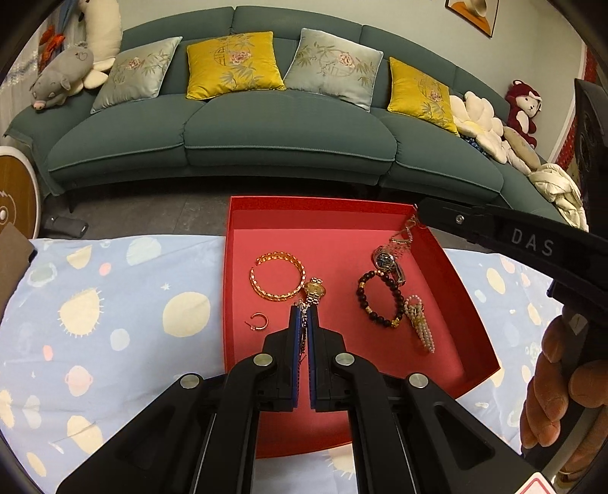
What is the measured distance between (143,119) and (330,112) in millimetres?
667

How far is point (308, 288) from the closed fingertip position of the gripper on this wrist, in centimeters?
10.1

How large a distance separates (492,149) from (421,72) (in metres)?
0.577

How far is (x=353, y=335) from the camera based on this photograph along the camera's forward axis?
21.6 cm

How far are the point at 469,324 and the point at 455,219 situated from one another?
15.8 cm

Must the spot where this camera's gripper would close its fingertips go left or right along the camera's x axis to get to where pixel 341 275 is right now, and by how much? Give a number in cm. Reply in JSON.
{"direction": "right", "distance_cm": 4.0}

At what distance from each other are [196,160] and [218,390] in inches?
29.39

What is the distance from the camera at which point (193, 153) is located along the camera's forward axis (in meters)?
0.626

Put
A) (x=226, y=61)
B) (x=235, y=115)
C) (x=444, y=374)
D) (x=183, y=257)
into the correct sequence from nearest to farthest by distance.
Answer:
(x=444, y=374) < (x=183, y=257) < (x=235, y=115) < (x=226, y=61)

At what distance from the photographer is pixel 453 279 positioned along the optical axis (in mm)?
230

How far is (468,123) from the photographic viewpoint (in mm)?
953

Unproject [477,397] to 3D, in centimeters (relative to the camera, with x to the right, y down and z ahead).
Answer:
(19.3, 15.9, 17.4)

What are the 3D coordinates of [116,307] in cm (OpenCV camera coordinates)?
(-19.6, 5.4, 18.2)

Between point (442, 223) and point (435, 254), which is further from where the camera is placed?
point (435, 254)

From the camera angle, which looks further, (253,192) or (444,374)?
(253,192)

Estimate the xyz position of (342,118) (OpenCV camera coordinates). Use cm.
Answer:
(12.9, -47.5, 71.4)

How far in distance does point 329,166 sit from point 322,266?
557 millimetres

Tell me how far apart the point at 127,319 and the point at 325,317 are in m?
0.201

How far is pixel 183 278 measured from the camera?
0.223m

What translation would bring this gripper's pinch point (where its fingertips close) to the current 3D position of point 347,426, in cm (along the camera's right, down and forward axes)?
(3.6, 10.7, 2.6)

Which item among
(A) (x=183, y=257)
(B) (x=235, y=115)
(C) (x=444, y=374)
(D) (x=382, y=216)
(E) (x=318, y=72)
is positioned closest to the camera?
(C) (x=444, y=374)

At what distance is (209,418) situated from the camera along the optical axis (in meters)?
0.062

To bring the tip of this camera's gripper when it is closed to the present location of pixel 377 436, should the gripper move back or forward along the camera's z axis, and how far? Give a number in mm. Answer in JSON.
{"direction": "back", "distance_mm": 85}

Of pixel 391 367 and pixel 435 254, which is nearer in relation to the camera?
pixel 391 367

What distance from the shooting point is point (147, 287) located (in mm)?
207

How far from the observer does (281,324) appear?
0.693ft

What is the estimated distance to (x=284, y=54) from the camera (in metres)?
0.827
